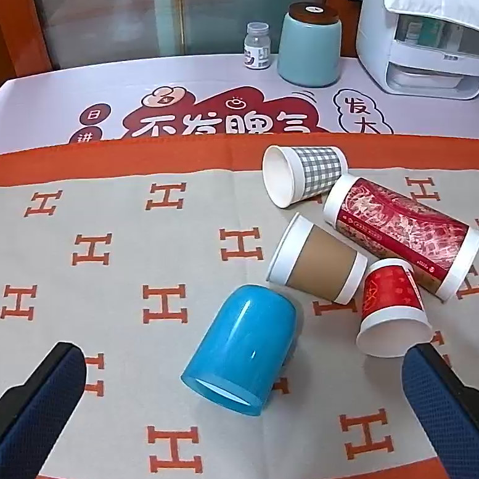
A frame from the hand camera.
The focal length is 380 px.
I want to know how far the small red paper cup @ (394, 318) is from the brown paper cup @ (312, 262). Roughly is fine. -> 10cm
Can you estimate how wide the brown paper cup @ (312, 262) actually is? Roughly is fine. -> 6cm
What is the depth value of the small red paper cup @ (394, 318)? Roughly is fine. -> 31cm
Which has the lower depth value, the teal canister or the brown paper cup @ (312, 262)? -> The brown paper cup
